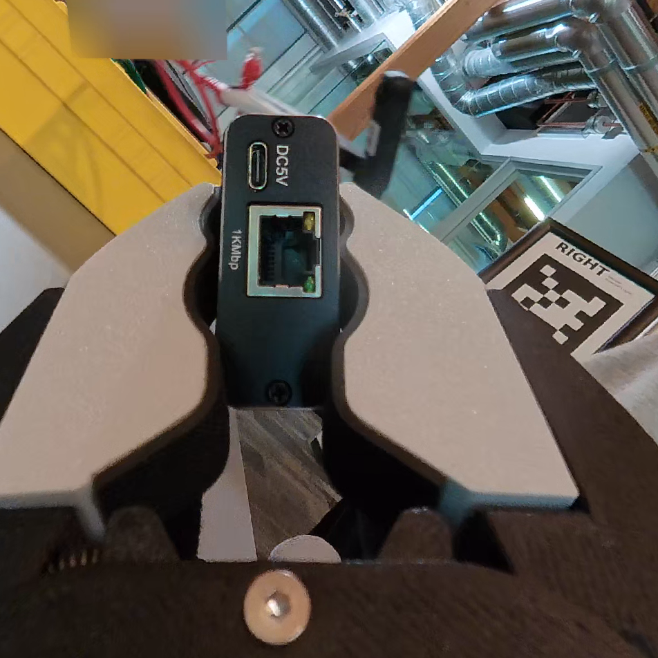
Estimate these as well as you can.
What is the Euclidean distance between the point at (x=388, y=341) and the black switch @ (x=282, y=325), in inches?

0.8

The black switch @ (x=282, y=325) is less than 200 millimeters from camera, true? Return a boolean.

True

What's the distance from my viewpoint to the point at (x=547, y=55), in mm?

3126

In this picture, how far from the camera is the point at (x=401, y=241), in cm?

10.4

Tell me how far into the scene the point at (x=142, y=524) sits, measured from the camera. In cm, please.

6.3

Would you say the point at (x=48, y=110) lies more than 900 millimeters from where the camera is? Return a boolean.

False

